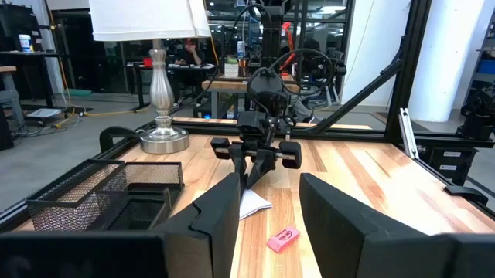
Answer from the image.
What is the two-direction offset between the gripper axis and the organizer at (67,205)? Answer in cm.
The sideways and vertical offset from the gripper's axis to the organizer at (67,205) is 19.1 centimetres to the left and 8.9 centimetres down.
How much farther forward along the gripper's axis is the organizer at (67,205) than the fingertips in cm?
Projected onto the approach axis, the distance from the fingertips to the organizer at (67,205) comes to 11.3 centimetres.
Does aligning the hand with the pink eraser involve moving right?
Yes.
